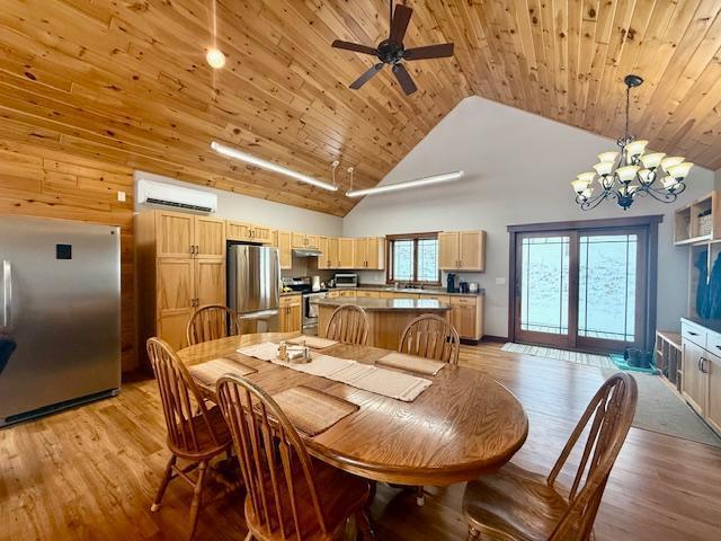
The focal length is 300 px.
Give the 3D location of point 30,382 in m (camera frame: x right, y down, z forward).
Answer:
(-2.93, 1.00, 2.71)

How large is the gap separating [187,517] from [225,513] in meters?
0.20

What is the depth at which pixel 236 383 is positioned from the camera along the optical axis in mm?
1107

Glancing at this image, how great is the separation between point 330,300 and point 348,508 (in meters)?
3.11

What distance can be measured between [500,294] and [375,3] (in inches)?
187

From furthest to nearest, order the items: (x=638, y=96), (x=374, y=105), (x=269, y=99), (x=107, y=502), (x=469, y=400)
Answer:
(x=374, y=105) > (x=269, y=99) > (x=638, y=96) > (x=107, y=502) > (x=469, y=400)

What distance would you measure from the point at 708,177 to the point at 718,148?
1.09m

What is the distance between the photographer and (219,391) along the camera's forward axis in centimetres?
119

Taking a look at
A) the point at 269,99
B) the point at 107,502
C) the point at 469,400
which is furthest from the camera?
the point at 269,99

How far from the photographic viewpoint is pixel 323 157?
5219 millimetres

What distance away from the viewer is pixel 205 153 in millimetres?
4242

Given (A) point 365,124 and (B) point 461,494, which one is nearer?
(B) point 461,494

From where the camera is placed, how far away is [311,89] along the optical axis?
380 centimetres

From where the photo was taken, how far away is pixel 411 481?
3.24 ft

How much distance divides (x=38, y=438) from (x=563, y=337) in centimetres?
663

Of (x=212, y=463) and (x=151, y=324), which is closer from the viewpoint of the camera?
(x=212, y=463)

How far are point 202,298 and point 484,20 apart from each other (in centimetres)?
452

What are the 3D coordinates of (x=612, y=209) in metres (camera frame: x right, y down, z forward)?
(3.92, -0.96, 4.74)

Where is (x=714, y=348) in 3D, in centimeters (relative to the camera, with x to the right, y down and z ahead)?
(289, 64, 248)

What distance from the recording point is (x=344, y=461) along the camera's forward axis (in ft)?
3.40

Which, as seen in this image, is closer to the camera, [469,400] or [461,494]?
[469,400]

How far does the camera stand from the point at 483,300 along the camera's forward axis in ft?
18.8

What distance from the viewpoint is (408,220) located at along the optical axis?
677 cm
